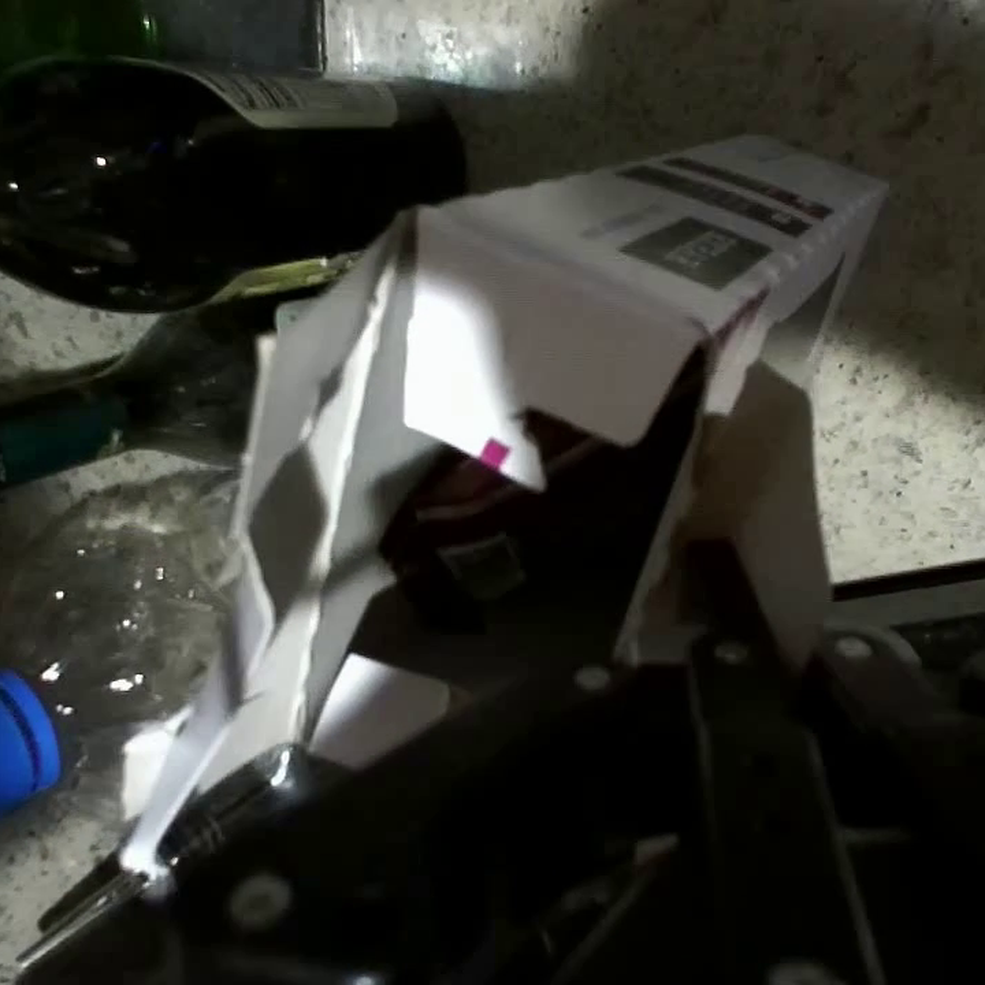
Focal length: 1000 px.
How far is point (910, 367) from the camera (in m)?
0.390
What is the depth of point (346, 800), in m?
0.099
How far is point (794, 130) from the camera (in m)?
0.386
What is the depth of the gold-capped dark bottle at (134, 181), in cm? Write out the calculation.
True size ≈ 8.2 cm
Edge pixels: (121, 313), (146, 61)
Size in pixels = √((146 − 121)² + (313 − 61)²) = 253 px
Distance = focal length × true size / size in pixels = 1000 × 8.2 / 253 = 32.4 cm
